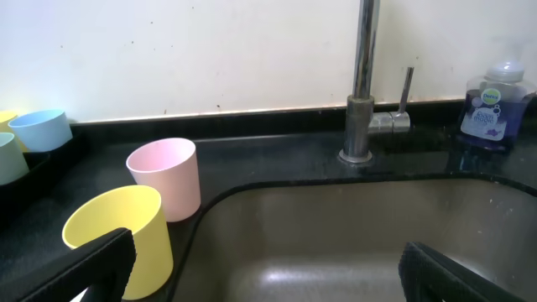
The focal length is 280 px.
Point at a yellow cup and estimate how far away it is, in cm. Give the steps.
Position in the image: (127, 208)
Opposite edges: (92, 200), (170, 272)
Span in pixels = √((170 - 92)² + (272 - 200)²) = 106 px
Real span ≈ 9.8 cm
Distance from the camera = focal length · real span / span in pixels = 280 · 9.8 / 106 = 25.9 cm
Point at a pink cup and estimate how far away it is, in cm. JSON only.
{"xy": [161, 176], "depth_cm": 29.3}
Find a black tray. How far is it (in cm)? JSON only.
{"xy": [51, 164], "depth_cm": 42.5}
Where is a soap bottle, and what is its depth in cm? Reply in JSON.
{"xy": [500, 93], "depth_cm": 40.1}
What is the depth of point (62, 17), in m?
0.421
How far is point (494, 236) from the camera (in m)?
0.386
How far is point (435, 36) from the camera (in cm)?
43.8
